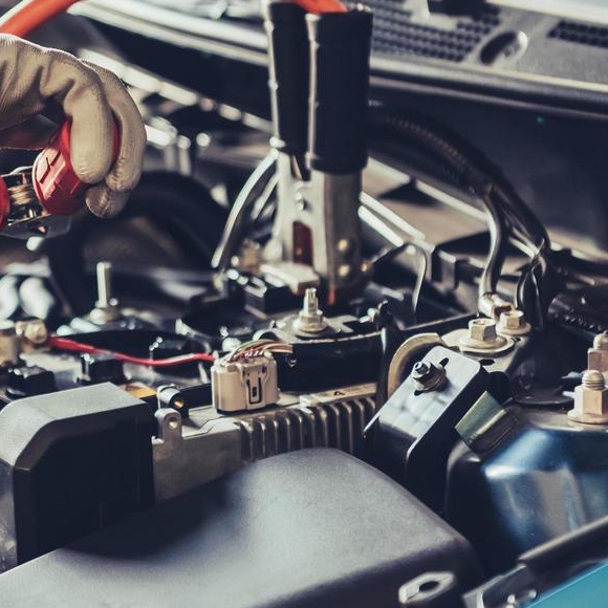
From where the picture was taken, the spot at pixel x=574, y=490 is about 87 centimeters away.
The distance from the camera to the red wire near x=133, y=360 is 103 centimeters.
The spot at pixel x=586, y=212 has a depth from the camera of 106 centimeters.
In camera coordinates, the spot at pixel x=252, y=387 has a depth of 95 centimeters.
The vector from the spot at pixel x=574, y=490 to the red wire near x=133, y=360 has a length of 24 centimeters.
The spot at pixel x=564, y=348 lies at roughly 97 centimeters from the camera.
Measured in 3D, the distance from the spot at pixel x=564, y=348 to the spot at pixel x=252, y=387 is 15 centimeters.
